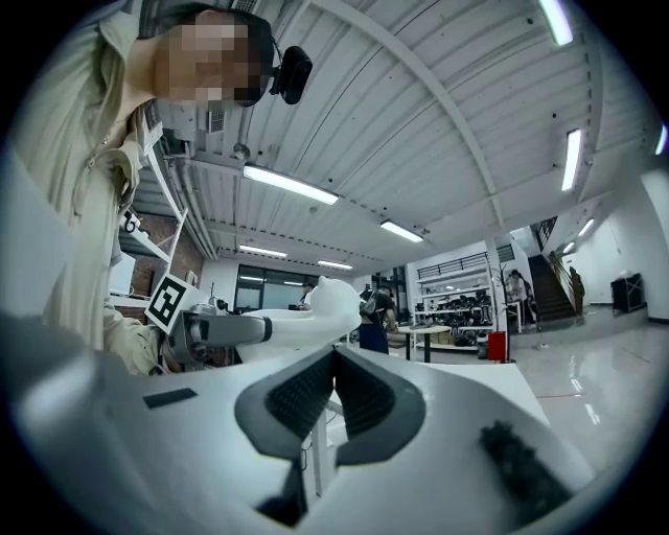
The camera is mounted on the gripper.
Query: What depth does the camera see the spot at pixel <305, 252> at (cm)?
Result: about 421.5 cm
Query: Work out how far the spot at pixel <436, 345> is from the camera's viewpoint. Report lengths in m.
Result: about 3.145 m
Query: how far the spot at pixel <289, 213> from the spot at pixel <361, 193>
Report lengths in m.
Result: about 1.352 m
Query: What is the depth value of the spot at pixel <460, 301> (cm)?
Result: about 297.8 cm
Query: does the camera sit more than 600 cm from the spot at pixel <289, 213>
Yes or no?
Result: no
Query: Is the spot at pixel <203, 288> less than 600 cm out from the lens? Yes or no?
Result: yes
